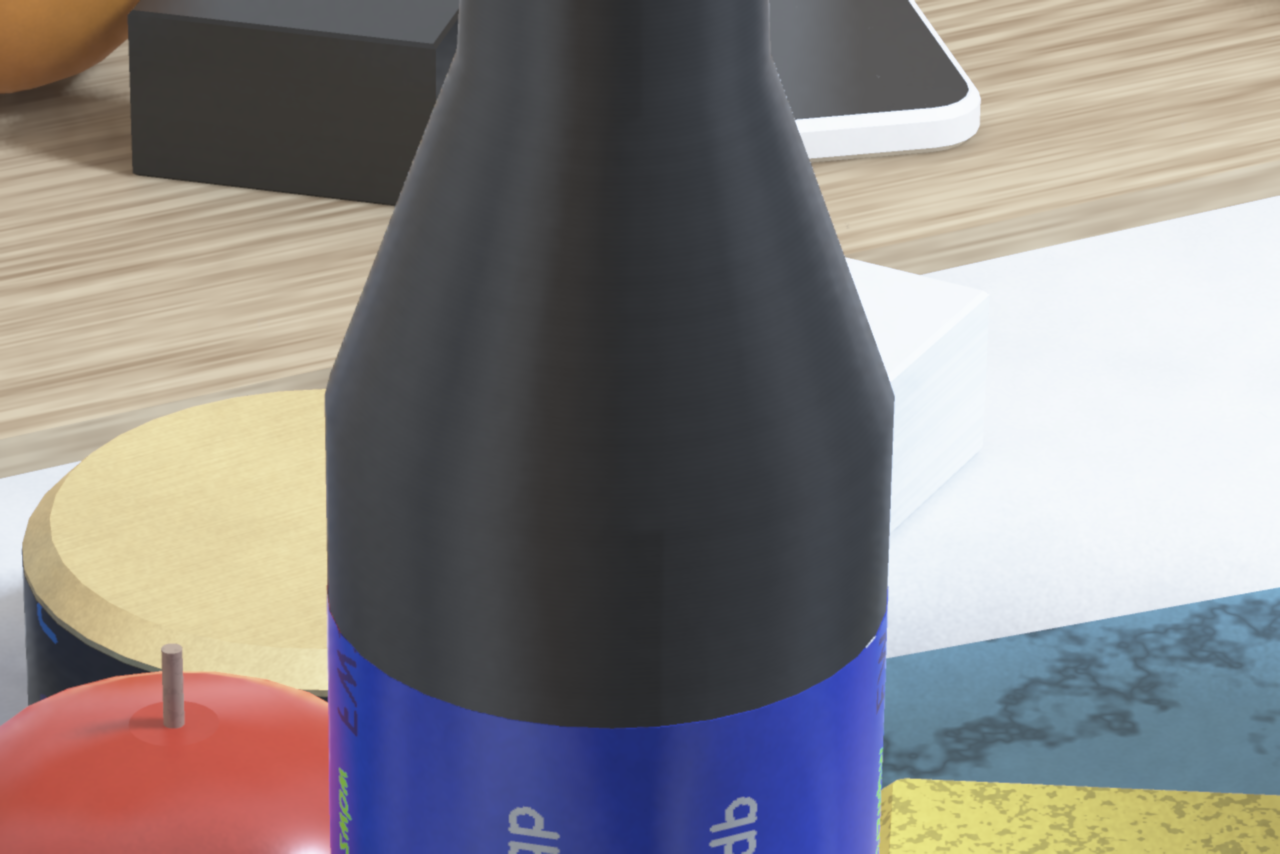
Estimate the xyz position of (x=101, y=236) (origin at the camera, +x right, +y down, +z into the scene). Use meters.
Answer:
(-0.089, -0.032, 0.932)

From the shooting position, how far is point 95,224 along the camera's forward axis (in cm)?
93.6

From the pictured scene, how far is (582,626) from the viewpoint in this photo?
570 millimetres

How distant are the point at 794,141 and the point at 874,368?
0.088 ft

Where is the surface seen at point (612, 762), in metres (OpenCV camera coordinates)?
(-0.003, 0.034, 0.577)

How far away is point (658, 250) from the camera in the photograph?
1.843 ft

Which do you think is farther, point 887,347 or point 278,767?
point 887,347

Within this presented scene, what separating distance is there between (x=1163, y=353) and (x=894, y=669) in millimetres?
116

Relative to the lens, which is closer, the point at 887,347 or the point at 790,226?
the point at 790,226

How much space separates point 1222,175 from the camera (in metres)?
0.961

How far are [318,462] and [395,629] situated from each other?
0.220m

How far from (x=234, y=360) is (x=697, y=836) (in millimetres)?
321

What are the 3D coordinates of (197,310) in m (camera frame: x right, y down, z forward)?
(-0.071, -0.019, 0.908)

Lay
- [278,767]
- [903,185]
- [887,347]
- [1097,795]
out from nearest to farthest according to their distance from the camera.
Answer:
[278,767]
[1097,795]
[887,347]
[903,185]

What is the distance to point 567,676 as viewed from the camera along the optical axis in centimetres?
57.3

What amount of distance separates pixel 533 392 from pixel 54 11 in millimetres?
405

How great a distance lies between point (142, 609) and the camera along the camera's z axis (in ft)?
2.495

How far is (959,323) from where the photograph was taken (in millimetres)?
861

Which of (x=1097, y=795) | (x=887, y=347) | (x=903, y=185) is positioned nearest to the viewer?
(x=1097, y=795)

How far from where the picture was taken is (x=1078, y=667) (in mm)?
821

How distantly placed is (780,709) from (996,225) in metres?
0.369

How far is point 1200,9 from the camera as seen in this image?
1024 mm

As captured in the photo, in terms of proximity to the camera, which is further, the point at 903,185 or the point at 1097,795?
the point at 903,185
